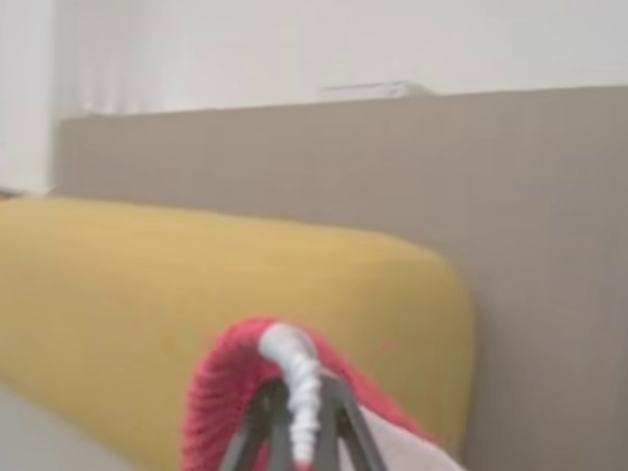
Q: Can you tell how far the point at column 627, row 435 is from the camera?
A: It's 82.3 cm away.
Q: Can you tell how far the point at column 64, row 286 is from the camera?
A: It's 105.8 cm away.
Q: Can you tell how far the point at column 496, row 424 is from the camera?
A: It's 85.8 cm away.
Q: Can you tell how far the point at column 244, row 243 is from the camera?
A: It's 83.3 cm away.
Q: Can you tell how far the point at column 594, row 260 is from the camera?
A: It's 80.3 cm away.
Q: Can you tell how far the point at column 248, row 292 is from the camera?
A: It's 76.7 cm away.
